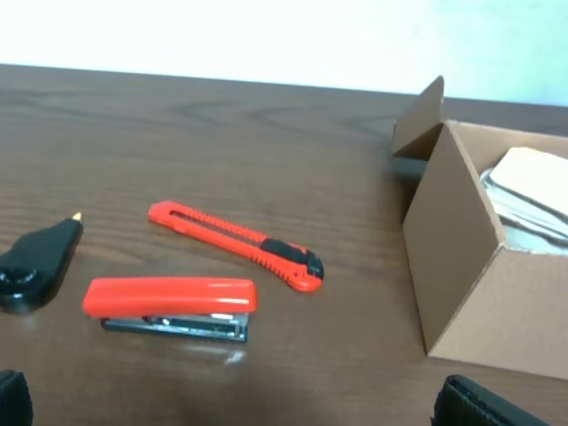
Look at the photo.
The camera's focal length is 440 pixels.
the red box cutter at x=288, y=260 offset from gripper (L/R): 4.2 cm to the right.
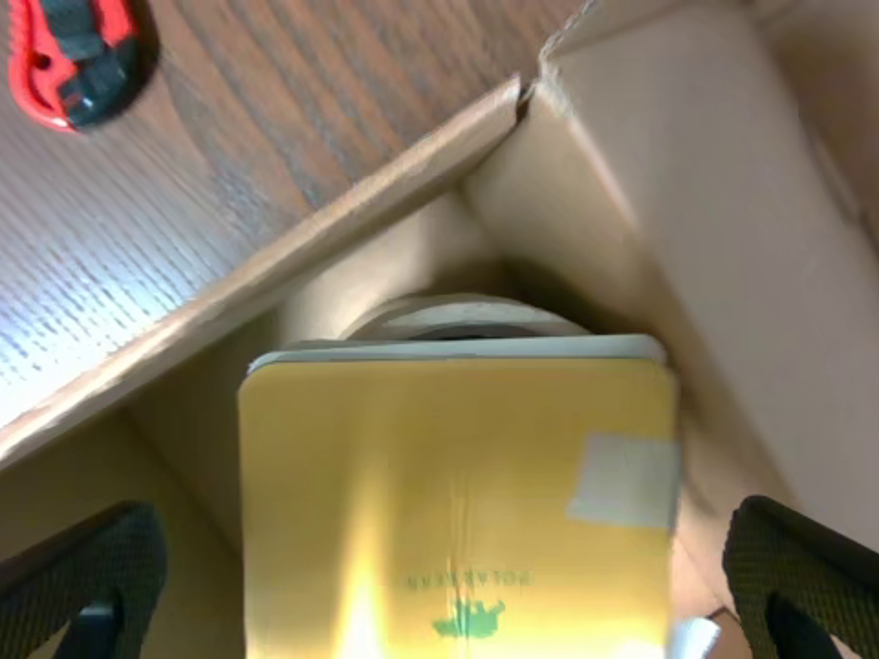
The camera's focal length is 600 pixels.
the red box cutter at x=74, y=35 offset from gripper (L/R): 10.4 cm to the left.
